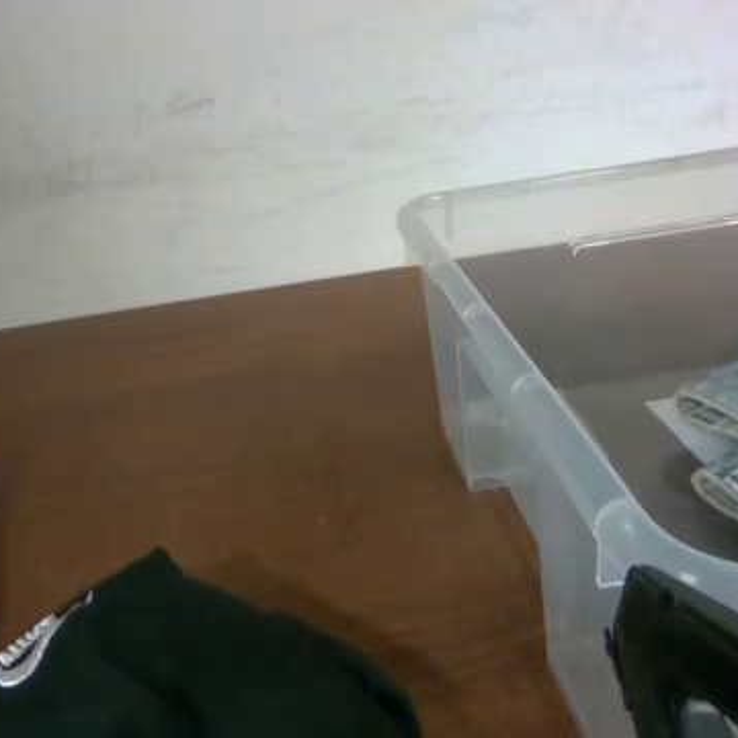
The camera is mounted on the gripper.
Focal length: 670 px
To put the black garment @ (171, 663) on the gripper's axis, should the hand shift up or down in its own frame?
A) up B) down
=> B
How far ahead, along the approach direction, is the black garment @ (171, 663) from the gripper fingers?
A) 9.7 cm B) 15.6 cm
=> A
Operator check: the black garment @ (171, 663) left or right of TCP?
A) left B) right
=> A
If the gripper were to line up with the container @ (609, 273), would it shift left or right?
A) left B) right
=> B
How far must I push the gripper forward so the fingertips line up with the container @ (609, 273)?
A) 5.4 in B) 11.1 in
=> B
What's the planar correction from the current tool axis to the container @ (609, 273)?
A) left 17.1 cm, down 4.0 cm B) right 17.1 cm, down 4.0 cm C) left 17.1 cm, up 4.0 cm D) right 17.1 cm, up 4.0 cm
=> B
